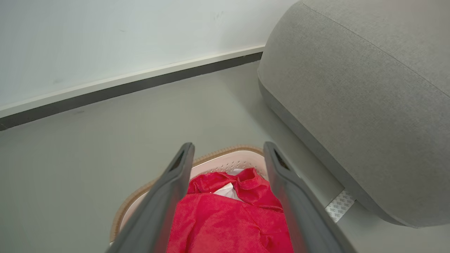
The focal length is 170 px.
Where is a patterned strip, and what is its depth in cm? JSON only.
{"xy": [339, 206], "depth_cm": 42.0}
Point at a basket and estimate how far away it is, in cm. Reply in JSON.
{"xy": [220, 163], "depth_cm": 32.9}
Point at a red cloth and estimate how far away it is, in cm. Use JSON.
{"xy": [229, 221], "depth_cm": 28.0}
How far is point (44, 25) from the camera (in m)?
0.339
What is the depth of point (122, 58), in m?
0.481
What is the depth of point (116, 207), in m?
0.362
